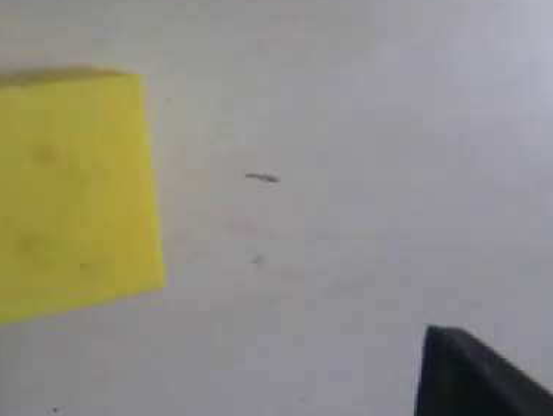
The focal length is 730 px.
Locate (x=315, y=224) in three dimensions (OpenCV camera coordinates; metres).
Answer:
(0.015, 0.006, 0.281)

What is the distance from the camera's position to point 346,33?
27.1 cm

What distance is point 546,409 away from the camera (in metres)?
0.10

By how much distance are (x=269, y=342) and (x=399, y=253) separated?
6.4cm

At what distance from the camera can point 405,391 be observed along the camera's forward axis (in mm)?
316

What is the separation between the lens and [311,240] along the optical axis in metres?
0.28

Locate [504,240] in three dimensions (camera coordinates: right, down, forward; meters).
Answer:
(0.096, 0.014, 0.322)

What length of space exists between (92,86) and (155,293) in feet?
0.34

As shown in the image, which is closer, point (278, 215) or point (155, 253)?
point (155, 253)

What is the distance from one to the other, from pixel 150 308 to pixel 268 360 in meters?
0.05

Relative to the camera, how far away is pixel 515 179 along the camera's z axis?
318 millimetres

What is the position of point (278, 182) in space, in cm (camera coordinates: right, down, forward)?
(0.1, -0.9, 27.1)

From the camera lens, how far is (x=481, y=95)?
303mm

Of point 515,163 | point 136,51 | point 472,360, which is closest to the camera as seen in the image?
point 472,360

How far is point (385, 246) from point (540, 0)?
0.387 feet

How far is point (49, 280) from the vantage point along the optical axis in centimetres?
18.0

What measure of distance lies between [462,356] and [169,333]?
0.17 metres

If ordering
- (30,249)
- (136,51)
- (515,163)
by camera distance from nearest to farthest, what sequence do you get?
(30,249) < (136,51) < (515,163)

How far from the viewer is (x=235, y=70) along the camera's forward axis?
25.5 centimetres

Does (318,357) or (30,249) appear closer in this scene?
(30,249)

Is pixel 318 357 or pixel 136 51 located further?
pixel 318 357

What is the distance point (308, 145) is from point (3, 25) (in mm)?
116

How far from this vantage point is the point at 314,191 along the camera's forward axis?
278 mm
